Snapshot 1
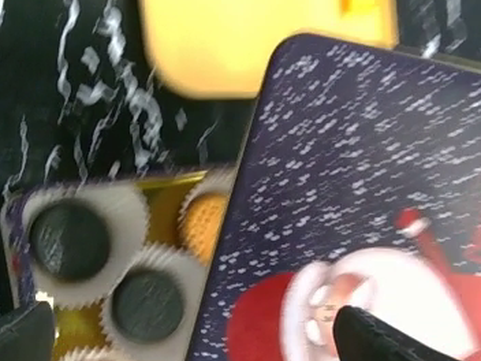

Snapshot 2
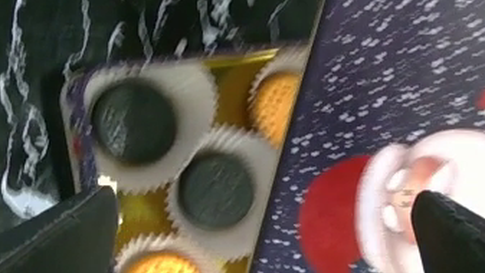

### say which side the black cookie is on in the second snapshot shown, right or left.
Left.

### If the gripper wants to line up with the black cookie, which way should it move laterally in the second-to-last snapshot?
Left.

